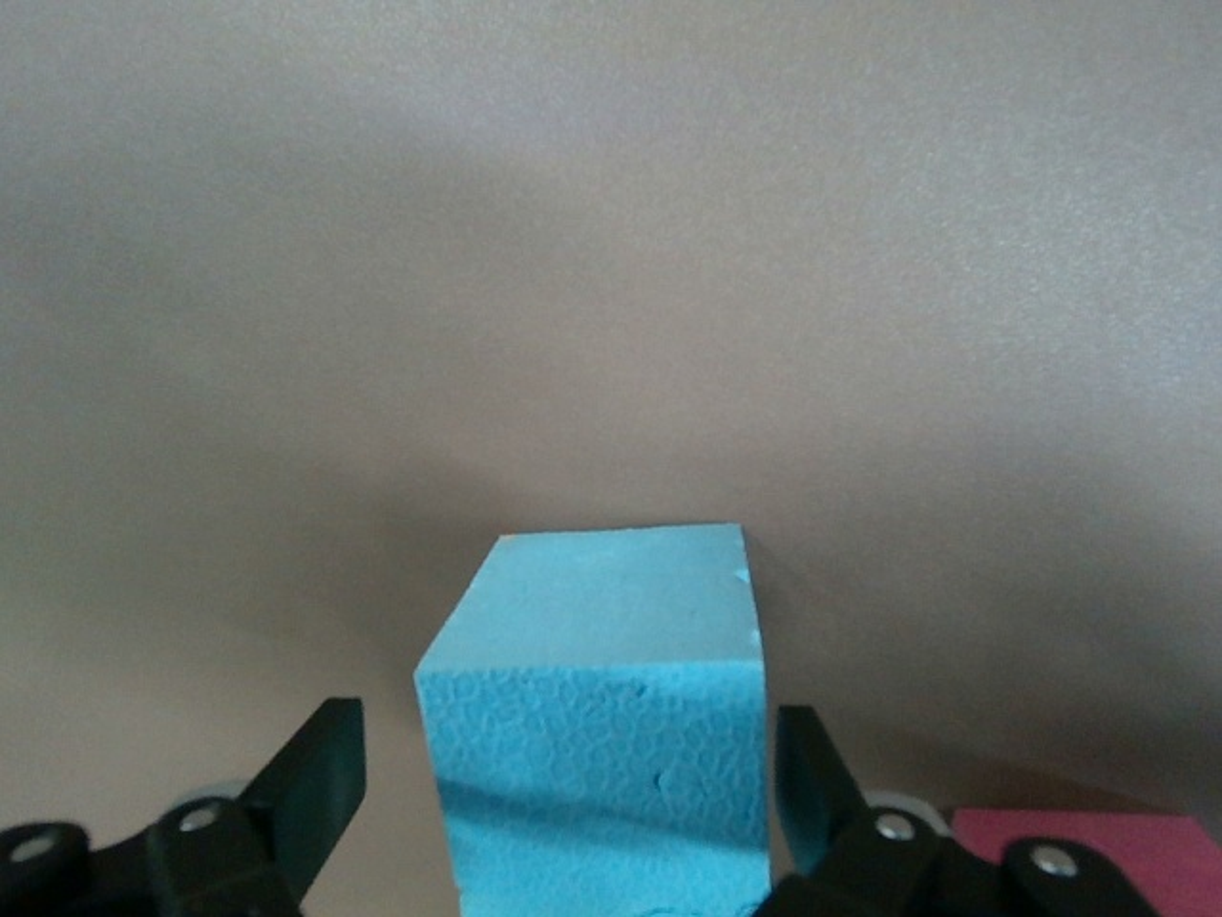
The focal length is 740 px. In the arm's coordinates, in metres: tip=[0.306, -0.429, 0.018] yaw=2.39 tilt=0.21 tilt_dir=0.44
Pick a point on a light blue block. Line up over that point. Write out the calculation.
Light blue block: pixel (592, 677)
Where the gripper would land: (570, 746)
Offset right in the picture ≈ 0.010 m
Offset up in the picture ≈ 0.039 m
Picture right, in the arm's axes = (cos(yaw), sin(yaw)) = (cos(2.39), sin(2.39)) = (-0.731, 0.683)
Picture up, in the arm's axes = (-sin(yaw), cos(yaw)) = (-0.683, -0.731)
Move = offset right * picture right + offset up * picture up = 0.010 * (-0.731, 0.683) + 0.039 * (-0.683, -0.731) = (-0.034, -0.022) m
Goal = tip + move = (0.306, -0.429) + (-0.034, -0.022) = (0.272, -0.451) m
Distance to move = sqrt((-0.034)^2 + (-0.022)^2) = 0.040 m
Lined up to begin with (within 0.02 m)? 0.040 >= 0.02, so no
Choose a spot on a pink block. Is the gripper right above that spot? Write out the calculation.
Pink block: pixel (1169, 858)
Where the gripper would land: (570, 746)
Offset right in the picture ≈ 0.143 m
Offset up in the picture ≈ -0.037 m
Picture right, in the arm's axes = (cos(yaw), sin(yaw)) = (cos(2.39), sin(2.39)) = (-0.731, 0.683)
Picture up, in the arm's axes = (-sin(yaw), cos(yaw)) = (-0.683, -0.731)
Move = offset right * picture right + offset up * picture up = 0.143 * (-0.731, 0.683) + (-0.037) * (-0.683, -0.731) = (-0.079, 0.125) m
Goal = tip + move = (0.306, -0.429) + (-0.079, 0.125) = (0.227, -0.304) m
Distance to move = sqrt((-0.079)^2 + 0.125^2) = 0.148 m
Lined up (within 0.02 m)? 0.148 >= 0.02, so no
